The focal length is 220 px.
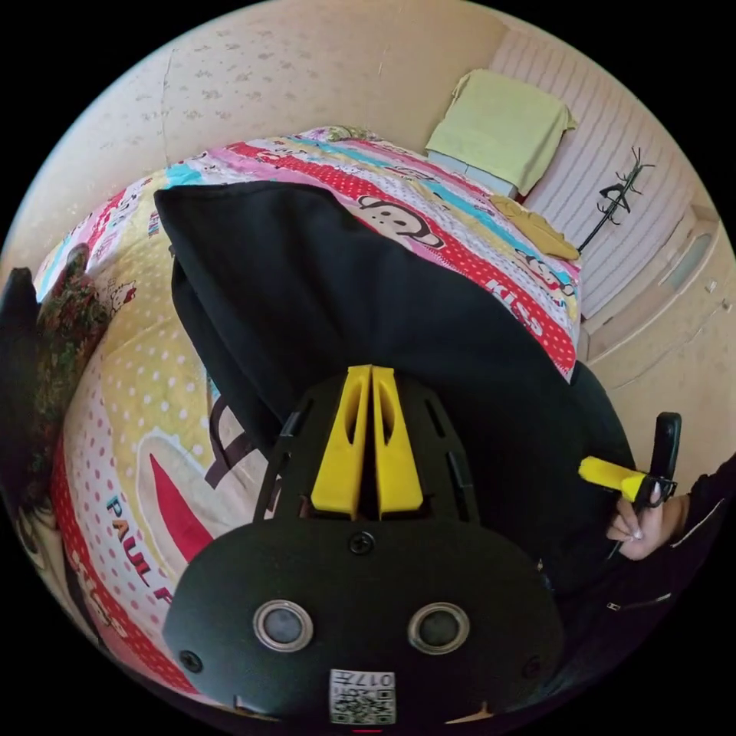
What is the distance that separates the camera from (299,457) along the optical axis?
73mm

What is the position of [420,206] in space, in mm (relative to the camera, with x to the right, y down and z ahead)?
(116, -391, 403)

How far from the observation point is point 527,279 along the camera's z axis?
0.347m

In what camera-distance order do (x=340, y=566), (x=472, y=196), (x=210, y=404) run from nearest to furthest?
(x=340, y=566)
(x=210, y=404)
(x=472, y=196)

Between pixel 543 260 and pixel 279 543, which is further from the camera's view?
pixel 543 260

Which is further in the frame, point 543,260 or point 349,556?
point 543,260

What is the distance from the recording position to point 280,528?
0.156 feet

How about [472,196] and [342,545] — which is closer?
[342,545]

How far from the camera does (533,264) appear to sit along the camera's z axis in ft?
1.419

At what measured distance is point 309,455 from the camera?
74 mm

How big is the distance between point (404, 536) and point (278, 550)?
0.033 meters

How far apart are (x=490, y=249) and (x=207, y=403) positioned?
54.6 cm

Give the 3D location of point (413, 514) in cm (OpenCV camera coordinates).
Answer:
(1.4, 4.4, 6.0)

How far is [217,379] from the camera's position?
0.141m

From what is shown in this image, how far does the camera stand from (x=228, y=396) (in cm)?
13.8

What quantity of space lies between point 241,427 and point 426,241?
1.278ft

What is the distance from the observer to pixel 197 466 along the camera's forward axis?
118 millimetres

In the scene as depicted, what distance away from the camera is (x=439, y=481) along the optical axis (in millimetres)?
66

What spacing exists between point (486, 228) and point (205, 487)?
74.4cm

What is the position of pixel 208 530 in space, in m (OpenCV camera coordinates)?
(-0.112, 0.107, 0.099)

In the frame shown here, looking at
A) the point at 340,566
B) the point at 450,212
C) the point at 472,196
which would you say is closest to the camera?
the point at 340,566

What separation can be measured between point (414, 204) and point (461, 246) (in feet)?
0.566

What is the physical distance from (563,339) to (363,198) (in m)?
0.482
